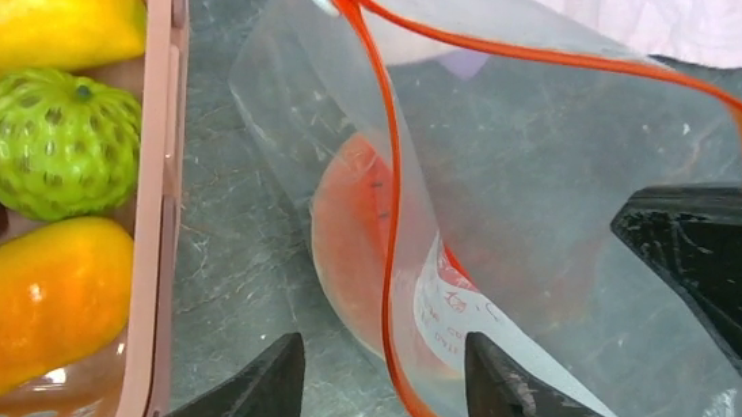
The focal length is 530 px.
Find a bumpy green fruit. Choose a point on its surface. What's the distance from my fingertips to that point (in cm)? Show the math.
Where the fingertips would meet: at (382, 344), depth ~ 14.9 cm
Bumpy green fruit: at (52, 135), depth ~ 23.0 cm
Forward = object depth - fingertip depth = 23.0 - 14.9 = 8.1 cm
Right of the fingertips ~ -14.6 cm
Down from the fingertips ~ -8.1 cm
Distance = sqrt(forward**2 + right**2 + down**2) = sqrt(8.1**2 + (-14.6)**2 + (-8.1)**2) = 18.6 cm
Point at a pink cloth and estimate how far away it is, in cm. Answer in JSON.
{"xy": [670, 4], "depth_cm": 45.6}
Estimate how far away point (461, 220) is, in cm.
38.5
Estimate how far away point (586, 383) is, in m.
0.412
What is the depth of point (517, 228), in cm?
40.1
